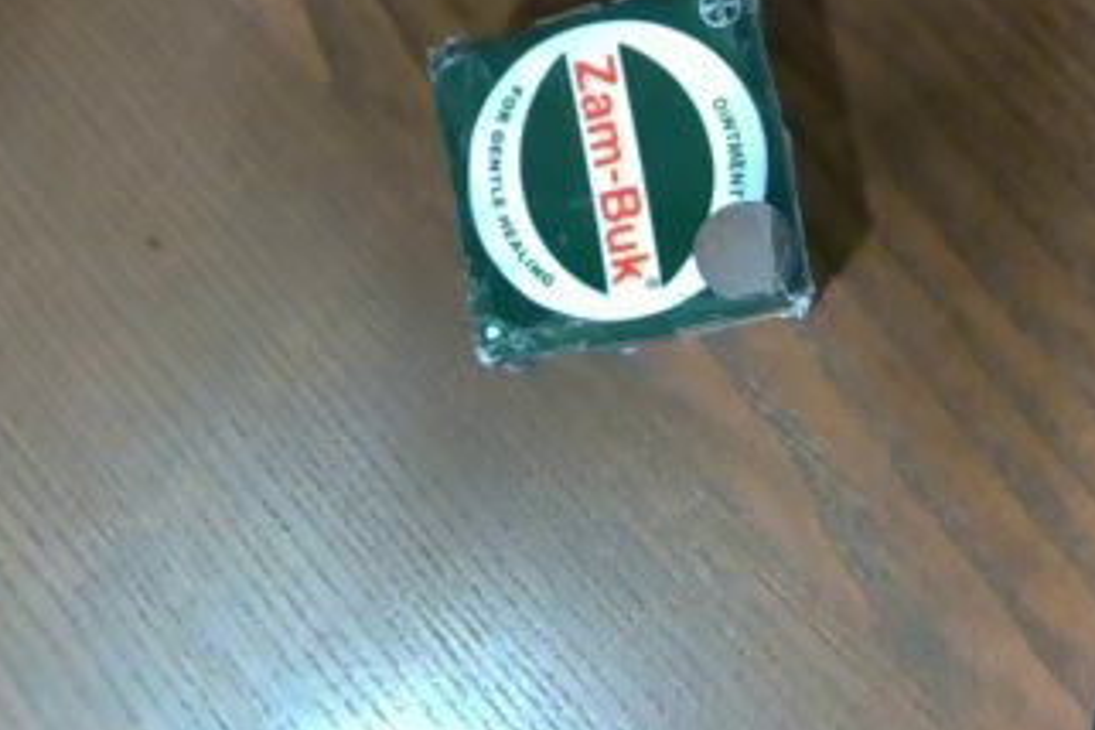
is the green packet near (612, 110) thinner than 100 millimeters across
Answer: yes
